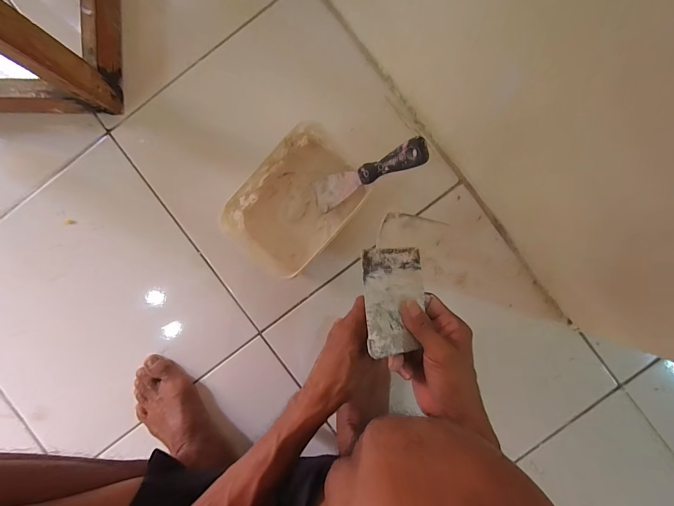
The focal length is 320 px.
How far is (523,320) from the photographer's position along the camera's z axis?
0.51 metres

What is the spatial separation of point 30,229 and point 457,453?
661mm

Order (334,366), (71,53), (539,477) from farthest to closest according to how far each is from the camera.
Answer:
(539,477), (71,53), (334,366)

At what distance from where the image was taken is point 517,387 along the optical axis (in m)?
0.51

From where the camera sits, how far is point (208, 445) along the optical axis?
0.46 meters

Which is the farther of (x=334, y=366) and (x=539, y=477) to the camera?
(x=539, y=477)

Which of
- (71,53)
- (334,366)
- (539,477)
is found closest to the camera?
(334,366)

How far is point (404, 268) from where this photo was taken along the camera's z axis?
34.2 cm

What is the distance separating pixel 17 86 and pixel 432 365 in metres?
0.68

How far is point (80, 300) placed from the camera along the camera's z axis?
534mm

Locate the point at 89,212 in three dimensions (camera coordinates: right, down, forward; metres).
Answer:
(-0.400, -0.065, 0.522)

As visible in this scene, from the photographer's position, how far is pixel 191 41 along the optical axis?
50.5cm

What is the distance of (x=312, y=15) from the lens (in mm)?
509

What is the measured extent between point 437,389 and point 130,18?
686 millimetres

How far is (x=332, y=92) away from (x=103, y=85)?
1.108 ft

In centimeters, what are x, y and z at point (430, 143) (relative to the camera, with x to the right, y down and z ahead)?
(14.7, -17.2, 50.8)

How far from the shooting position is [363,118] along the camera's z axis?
20.04 inches

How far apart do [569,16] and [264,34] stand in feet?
1.36

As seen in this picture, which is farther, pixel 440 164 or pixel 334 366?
pixel 440 164

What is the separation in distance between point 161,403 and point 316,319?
263mm

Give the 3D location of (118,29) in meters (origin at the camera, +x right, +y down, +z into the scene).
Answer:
(-0.342, -0.350, 0.504)

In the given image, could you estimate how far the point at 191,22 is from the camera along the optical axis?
0.50 meters

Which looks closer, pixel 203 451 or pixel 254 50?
pixel 203 451
